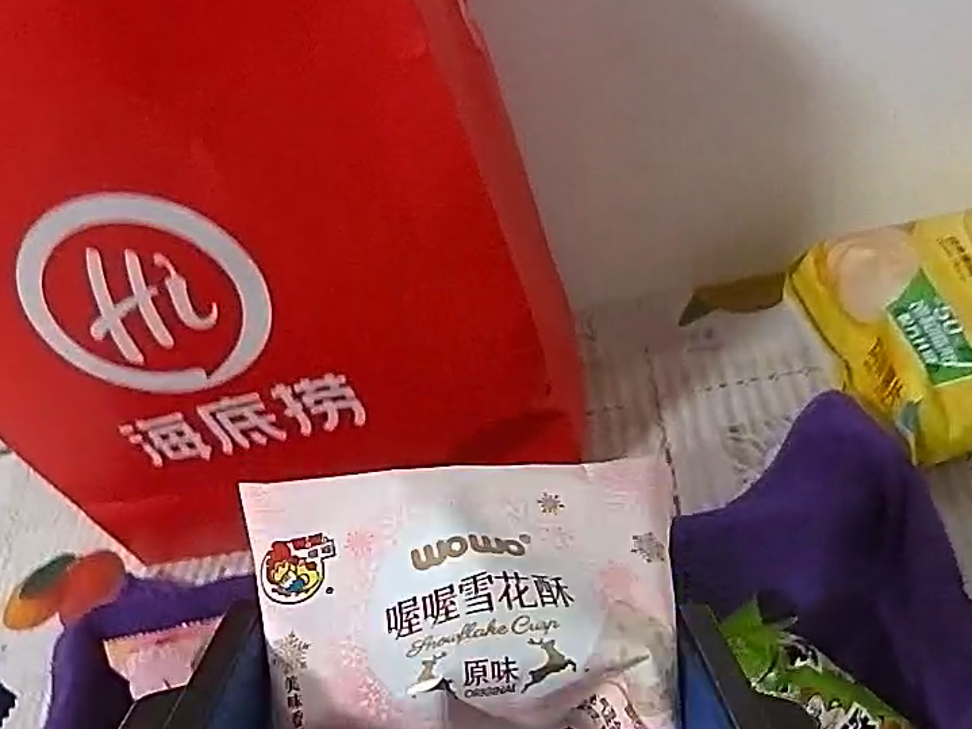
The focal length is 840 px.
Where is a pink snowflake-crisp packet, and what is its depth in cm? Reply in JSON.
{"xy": [457, 613], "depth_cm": 10.3}
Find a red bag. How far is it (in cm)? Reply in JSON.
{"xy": [172, 168], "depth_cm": 20.9}
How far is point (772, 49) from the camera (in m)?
0.308
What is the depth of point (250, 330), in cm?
25.7
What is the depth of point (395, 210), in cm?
22.7
